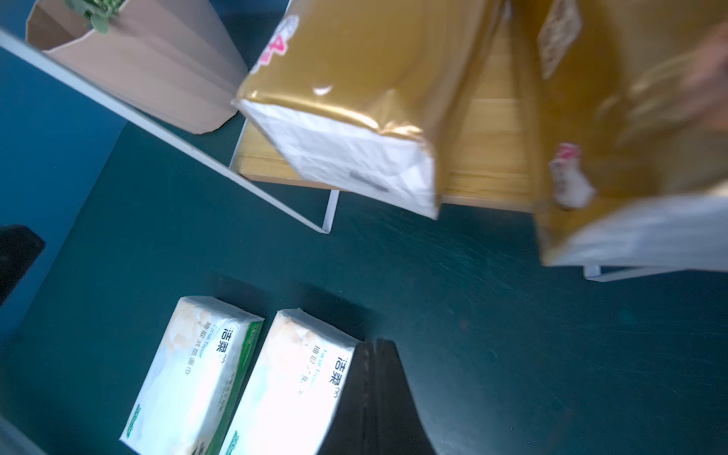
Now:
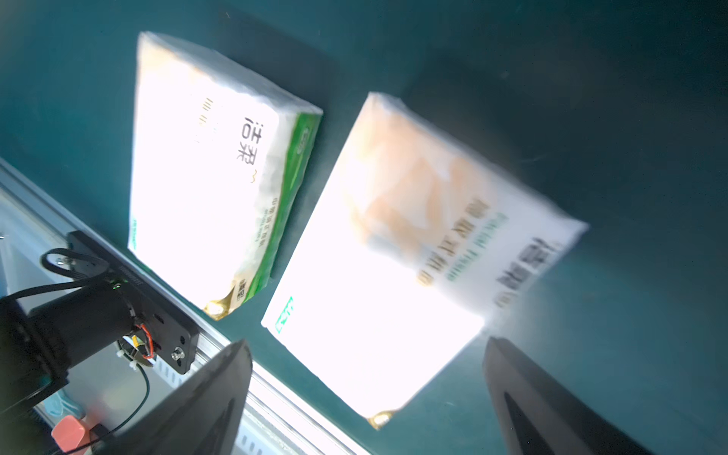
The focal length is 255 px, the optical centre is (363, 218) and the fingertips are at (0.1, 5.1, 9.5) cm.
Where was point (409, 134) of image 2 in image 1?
[290, 325]
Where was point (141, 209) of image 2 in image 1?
[147, 399]
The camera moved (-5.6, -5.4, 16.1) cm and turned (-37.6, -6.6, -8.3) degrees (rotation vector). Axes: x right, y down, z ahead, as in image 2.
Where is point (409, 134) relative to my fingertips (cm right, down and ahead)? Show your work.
In image 1: (290, 325)
Lens distortion: small
Without the rotation = (290, 325) rotated by (37.6, 6.6, 8.3) degrees = (322, 141)
Parallax in x = 322 - 409 = -87 px
Pixels from centre = 322 - 363 = -41 px
Depth = (focal length * move right - pixels from centre * move ahead) / parallax = (255 * (-5.6) - (-41) * 16.1) / (-87) = (-1428 - (-660.1)) / (-87) = -767.9 / (-87) = 8.8 cm
Right of the camera ≈ 1.6 cm
Down from the camera ≈ -2.7 cm
Offset = (right, down, depth) - fingertips = (1.6, -2.7, 8.8) - (0.1, 5.1, 9.5) = (1.5, -7.8, -0.7) cm
Is that point where the fingertips would close? no
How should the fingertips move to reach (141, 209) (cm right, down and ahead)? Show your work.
In image 1: (147, 399)
Lens distortion: small, but non-square pixels can throw off triangulation
Estimated depth ≈ 15.4 cm
Right of the camera = (x - centre x) * depth / focal length = (141 - 363) * 15.4 / 255 = -13.4 cm
Down from the camera = (y - centre y) * depth / focal length = (209 - 218) * 15.4 / 255 = -0.5 cm
Offset = (right, down, depth) - fingertips = (-13.4, -0.5, 15.4) - (0.1, 5.1, 9.5) = (-13.5, -5.6, 5.9) cm
Is that point where the fingertips would close? no
